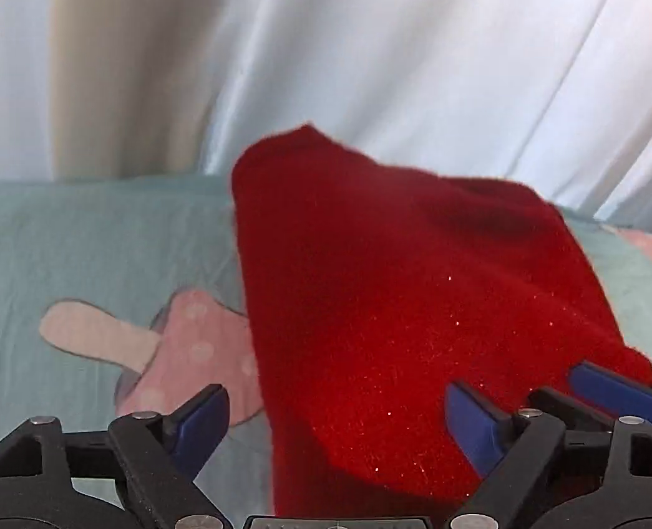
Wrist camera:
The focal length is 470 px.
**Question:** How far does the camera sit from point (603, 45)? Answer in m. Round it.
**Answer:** 0.38 meters.

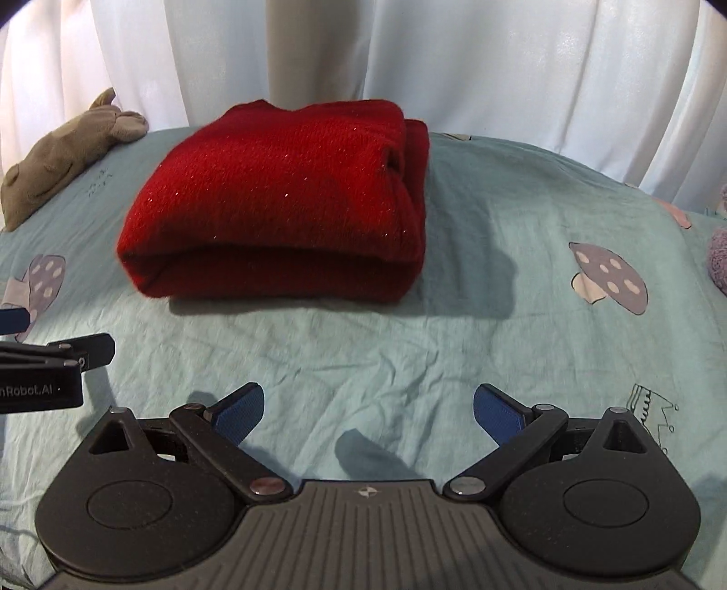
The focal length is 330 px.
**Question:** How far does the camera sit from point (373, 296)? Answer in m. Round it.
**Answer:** 0.23 meters.

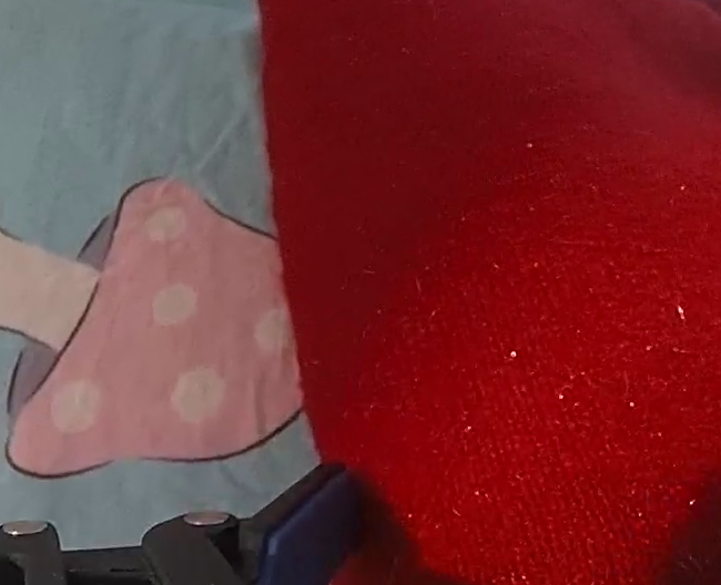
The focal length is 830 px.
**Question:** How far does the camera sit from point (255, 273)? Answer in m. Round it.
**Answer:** 0.25 meters.

